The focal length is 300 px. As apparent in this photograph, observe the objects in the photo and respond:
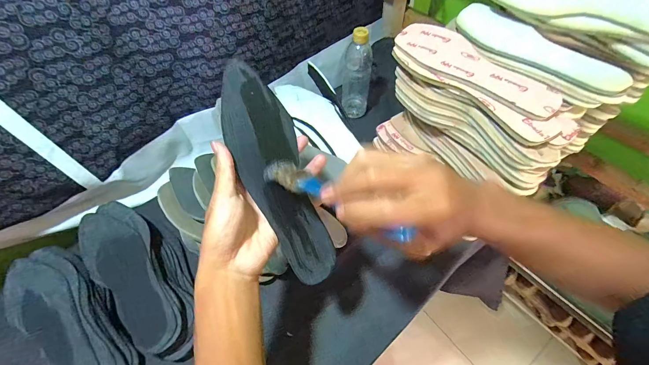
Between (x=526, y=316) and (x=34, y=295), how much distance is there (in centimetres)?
134.8

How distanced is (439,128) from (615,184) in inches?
17.30

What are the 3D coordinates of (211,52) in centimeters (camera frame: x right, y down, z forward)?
(-24.8, -28.5, 65.8)

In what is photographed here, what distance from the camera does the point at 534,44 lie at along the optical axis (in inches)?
17.94

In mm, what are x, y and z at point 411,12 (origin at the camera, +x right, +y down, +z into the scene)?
(257, -501, 881)

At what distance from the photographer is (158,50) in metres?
0.605

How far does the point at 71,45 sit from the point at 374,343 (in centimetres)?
68.3

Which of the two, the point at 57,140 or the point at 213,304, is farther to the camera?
the point at 57,140

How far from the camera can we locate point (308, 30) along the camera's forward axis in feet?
2.608

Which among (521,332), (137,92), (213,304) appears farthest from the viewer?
(521,332)

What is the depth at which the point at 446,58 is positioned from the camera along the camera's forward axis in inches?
16.44

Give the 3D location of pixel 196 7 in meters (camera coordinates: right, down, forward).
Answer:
(-0.248, -0.339, 0.582)

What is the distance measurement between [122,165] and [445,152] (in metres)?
0.686

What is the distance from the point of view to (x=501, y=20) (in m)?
0.478

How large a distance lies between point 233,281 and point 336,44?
2.550 feet

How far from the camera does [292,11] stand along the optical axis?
28.49 inches

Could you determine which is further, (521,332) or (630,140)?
(521,332)

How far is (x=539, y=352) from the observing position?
1.050 m

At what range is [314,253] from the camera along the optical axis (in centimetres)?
32.4

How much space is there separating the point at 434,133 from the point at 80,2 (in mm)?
610

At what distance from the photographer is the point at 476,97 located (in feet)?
1.260

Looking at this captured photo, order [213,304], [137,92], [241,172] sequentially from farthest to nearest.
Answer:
[137,92]
[241,172]
[213,304]
